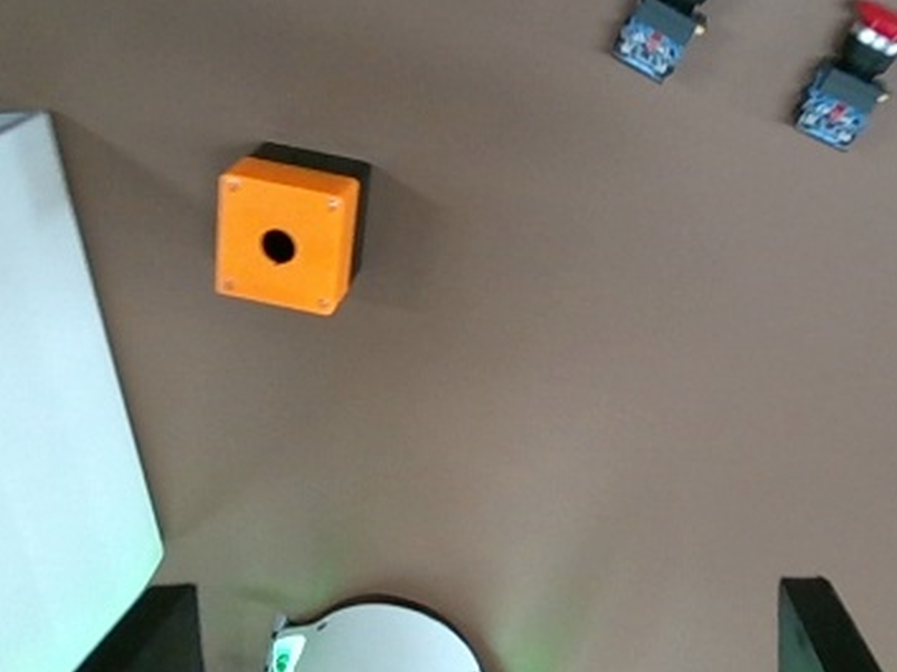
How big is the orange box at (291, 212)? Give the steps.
Physical size ≈ 9.9 cm
Edge pixels: (281, 304), (298, 148)
Size in pixels = √((298 − 281)² + (304 − 148)²) = 157 px
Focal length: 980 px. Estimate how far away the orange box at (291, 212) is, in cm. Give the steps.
Depth = focal length × physical size / size in pixels = 980 × 9.9 / 157 = 61.8 cm
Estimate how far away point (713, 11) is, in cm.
55.9
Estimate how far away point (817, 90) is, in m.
0.55
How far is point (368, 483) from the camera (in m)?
0.71
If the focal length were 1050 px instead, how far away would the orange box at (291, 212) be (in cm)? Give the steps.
Depth = focal length × physical size / size in pixels = 1050 × 9.9 / 157 = 66.2 cm
